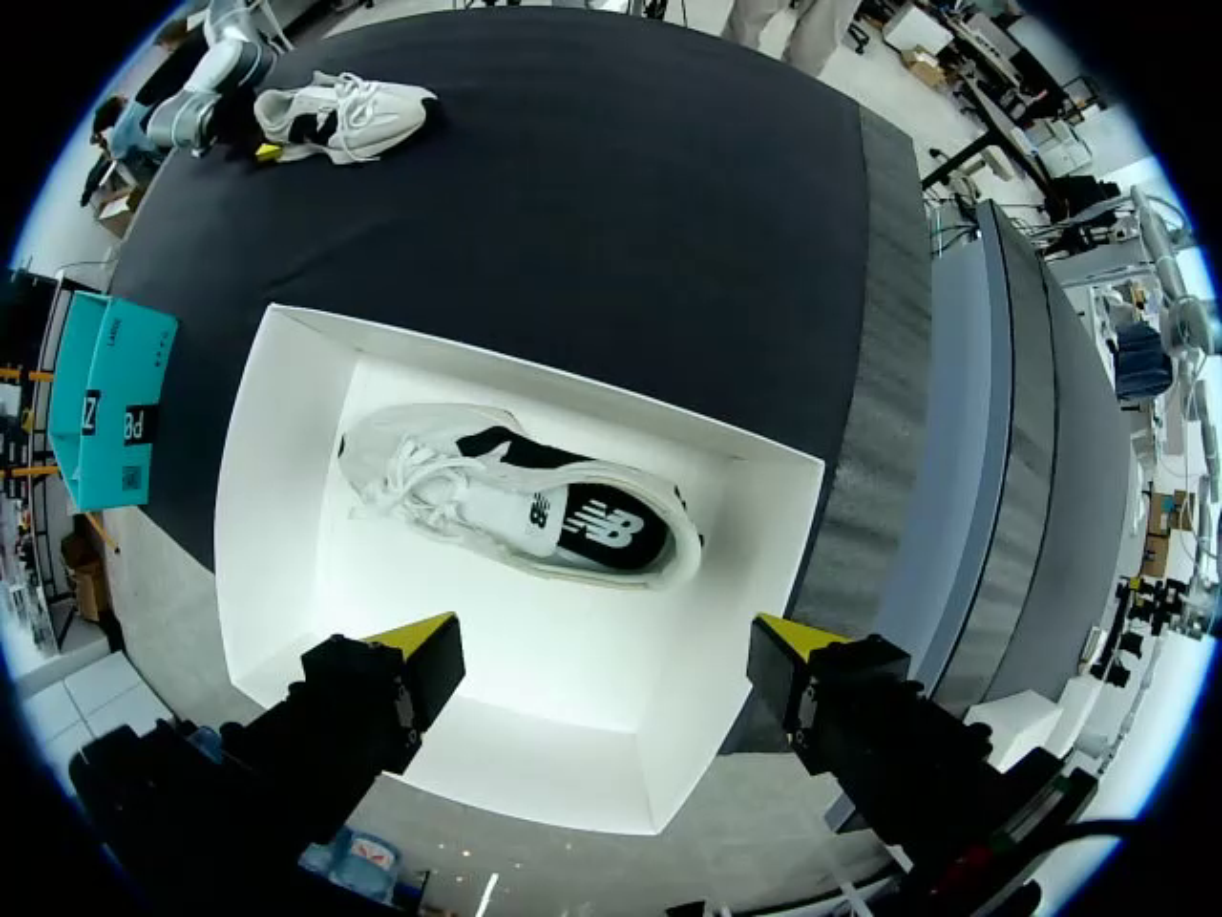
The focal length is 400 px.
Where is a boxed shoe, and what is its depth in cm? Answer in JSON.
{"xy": [514, 507], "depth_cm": 25.8}
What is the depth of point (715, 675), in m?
0.26
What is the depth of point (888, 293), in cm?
36.4
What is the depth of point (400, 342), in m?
0.23
